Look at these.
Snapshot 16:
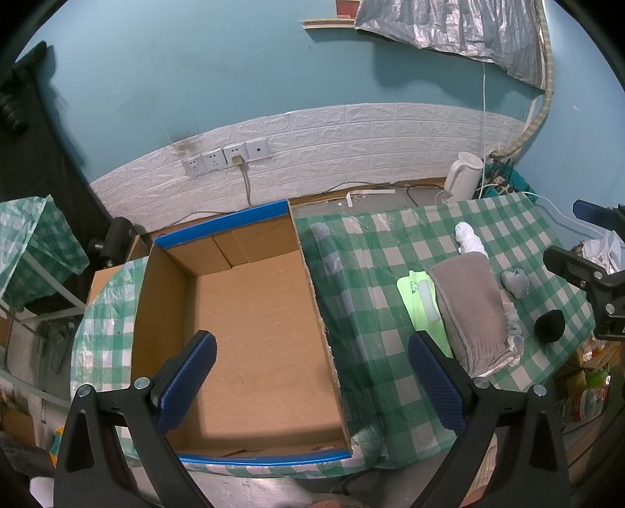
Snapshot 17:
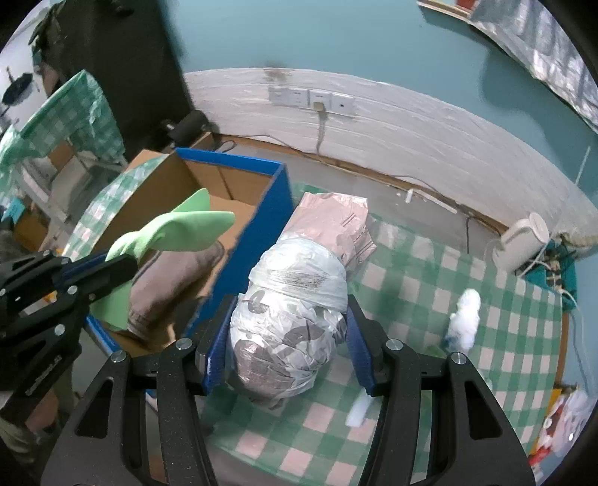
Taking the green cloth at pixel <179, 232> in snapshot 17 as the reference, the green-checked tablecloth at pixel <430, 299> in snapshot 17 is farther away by 13.6 cm.
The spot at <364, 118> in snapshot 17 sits 70.0 cm from the camera.
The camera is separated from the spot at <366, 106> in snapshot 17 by 65.5 cm.
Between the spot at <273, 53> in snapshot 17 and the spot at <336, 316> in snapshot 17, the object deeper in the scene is the spot at <273, 53> in snapshot 17.
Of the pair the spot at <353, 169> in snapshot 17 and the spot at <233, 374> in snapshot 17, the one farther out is the spot at <353, 169> in snapshot 17.
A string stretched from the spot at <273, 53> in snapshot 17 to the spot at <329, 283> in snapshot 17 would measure 86.4 cm.
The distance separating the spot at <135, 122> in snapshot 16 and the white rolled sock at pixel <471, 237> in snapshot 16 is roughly 103.0 cm.
